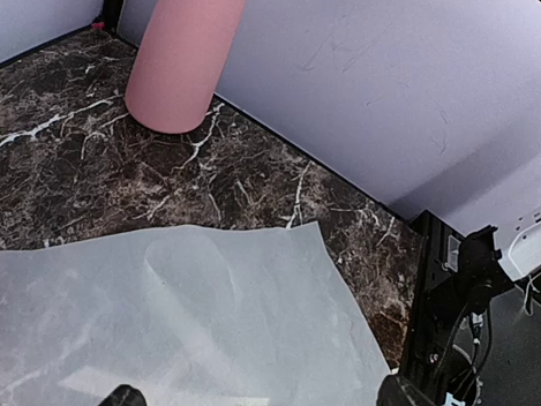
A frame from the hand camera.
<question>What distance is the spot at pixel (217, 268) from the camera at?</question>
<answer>414 mm</answer>
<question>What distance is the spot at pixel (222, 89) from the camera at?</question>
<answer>722 mm</answer>
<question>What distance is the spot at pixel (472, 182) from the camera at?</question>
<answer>639 mm</answer>
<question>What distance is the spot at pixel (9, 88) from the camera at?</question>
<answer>464 mm</answer>
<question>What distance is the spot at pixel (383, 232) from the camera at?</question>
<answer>608 mm</answer>
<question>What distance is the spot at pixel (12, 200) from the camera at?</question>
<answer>373 mm</answer>
